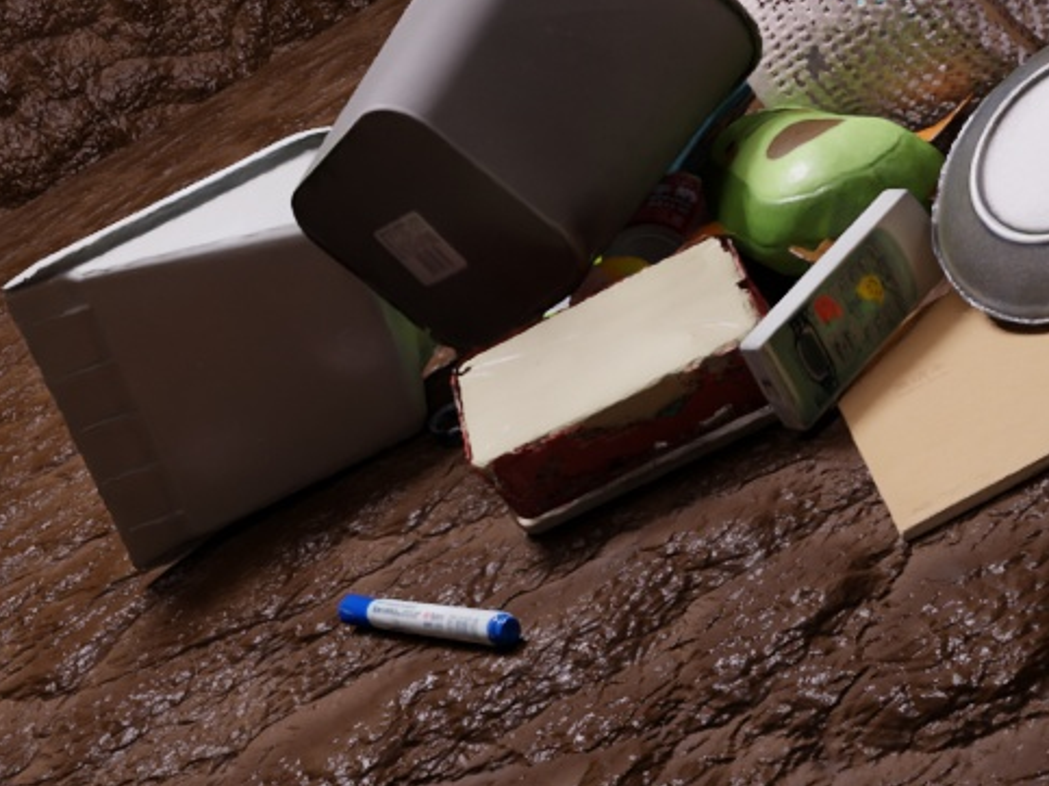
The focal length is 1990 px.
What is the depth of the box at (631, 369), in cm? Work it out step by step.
Opposite edges: (467, 456), (766, 306)
Physical size across the line of sight: about 17.3 cm
Size in the image = sqrt((766 - 467)^2 + (456 - 306)^2) = 335 px
Depth = focal length * physical size / size in the image = 1990 * 17.3 / 335 = 102.8 cm
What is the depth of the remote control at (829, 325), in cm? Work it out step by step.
Opposite edges: (929, 218), (762, 392)
Physical size across the line of sight: about 12.2 cm
Size in the image = sqrt((929 - 762)^2 + (392 - 218)^2) = 241 px
Depth = focal length * physical size / size in the image = 1990 * 12.2 / 241 = 100.7 cm
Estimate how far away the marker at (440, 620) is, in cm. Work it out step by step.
Opposite edges: (337, 610), (521, 632)
Physical size across the line of sight: about 9.2 cm
Size in the image = sqrt((521 - 337)^2 + (632 - 610)^2) = 185 px
Depth = focal length * physical size / size in the image = 1990 * 9.2 / 185 = 99.0 cm
